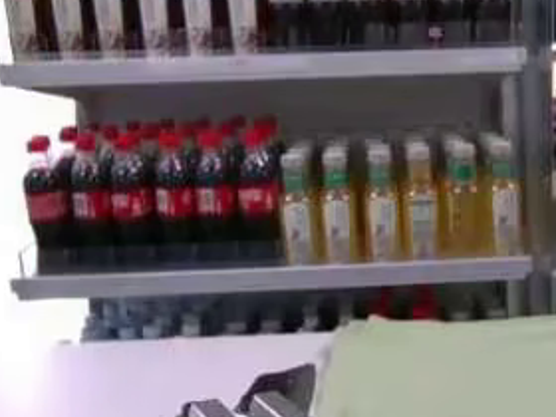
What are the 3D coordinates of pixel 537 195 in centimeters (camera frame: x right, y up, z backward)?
(44.0, 2.2, -105.9)

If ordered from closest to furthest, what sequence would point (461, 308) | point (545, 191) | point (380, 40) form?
point (545, 191) → point (380, 40) → point (461, 308)

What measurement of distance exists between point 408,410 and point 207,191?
0.765m

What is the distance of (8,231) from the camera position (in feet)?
6.149

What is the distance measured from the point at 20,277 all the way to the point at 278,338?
758mm

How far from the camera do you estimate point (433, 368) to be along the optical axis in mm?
510

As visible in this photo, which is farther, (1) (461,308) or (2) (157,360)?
(1) (461,308)

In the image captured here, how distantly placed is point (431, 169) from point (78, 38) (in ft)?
2.119

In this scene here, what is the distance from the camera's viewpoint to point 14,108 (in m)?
1.792

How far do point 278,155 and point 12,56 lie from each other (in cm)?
47.6

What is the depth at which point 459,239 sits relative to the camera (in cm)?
112.6

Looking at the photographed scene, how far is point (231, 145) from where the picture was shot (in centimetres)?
119.1

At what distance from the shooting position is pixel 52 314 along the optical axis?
1.855 meters

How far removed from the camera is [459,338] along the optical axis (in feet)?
1.837

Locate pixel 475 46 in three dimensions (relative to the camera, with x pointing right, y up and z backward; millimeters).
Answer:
(339, 279, -1089)

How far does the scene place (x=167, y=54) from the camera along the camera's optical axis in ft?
3.877

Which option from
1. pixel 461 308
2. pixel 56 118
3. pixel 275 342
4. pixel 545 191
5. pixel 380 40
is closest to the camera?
pixel 275 342

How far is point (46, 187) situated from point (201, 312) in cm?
38.6

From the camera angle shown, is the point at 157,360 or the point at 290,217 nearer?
the point at 157,360

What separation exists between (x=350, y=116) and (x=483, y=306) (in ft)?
1.650

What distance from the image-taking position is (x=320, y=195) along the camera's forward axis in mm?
1169

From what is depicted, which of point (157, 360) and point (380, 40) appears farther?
point (380, 40)

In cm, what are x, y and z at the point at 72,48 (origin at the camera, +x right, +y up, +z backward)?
(-33.7, 27.0, -120.4)
